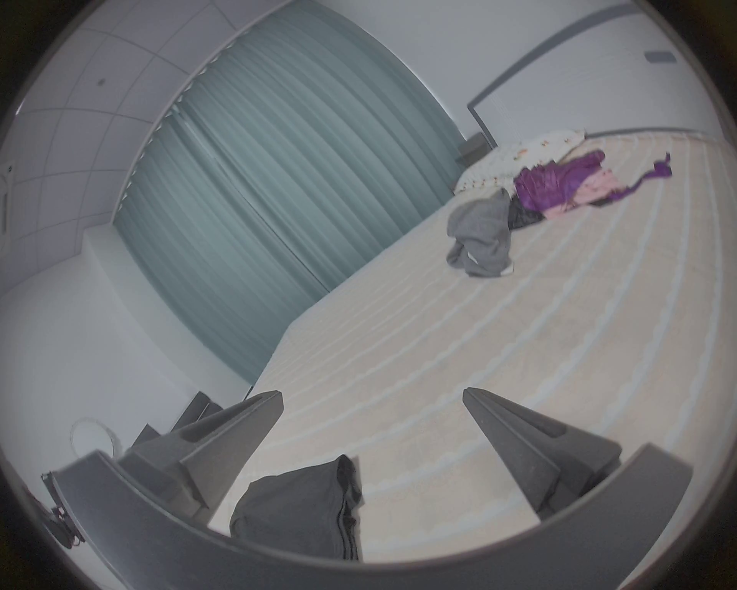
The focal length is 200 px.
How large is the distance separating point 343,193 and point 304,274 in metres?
0.722

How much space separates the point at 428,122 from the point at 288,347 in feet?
6.055

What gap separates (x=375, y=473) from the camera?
0.715 ft

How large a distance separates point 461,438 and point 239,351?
7.687 feet

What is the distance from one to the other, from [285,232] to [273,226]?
11.6cm

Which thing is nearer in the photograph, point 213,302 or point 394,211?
point 394,211

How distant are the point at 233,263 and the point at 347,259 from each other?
1.034 metres

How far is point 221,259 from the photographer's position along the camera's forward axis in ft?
5.029

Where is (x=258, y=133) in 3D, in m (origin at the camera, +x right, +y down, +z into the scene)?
(-0.856, -1.257, 1.162)

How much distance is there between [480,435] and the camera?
180mm

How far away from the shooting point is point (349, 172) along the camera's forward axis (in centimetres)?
133.1

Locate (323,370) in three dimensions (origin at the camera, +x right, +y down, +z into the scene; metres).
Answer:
(-0.127, 0.217, 0.545)

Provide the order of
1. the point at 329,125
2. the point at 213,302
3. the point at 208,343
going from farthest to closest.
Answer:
the point at 208,343 → the point at 213,302 → the point at 329,125

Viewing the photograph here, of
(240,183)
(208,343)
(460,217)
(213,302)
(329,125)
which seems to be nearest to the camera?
(460,217)

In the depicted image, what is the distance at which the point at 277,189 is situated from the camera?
1.350 meters

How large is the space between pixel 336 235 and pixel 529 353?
1474 mm

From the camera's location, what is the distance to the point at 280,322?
1779 millimetres

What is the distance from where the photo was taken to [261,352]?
6.286ft

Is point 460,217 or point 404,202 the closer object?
point 460,217

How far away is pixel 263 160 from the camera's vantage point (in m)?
1.253

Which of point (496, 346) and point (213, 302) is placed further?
point (213, 302)

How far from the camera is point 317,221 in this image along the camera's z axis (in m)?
1.462

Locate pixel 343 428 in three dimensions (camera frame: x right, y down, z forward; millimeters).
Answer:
(-45, 245, 323)
